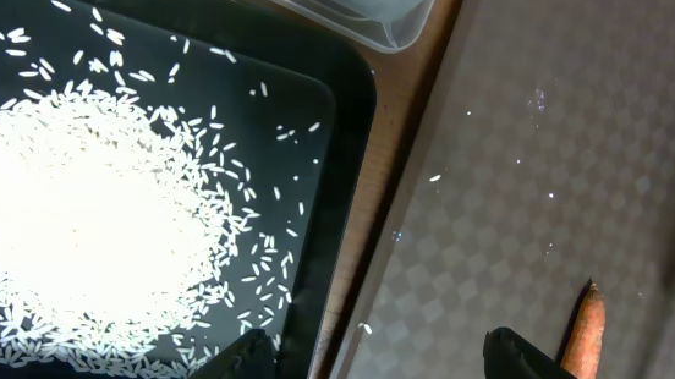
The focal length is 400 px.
> Which way should the orange-brown stick seen at (583, 349) be pushed to move it toward the middle of the photo, right or left?
Left.
> Which vertical rule-of-thirds line is the orange-brown stick seen at (583, 349) nearer to: left or right?
Right.
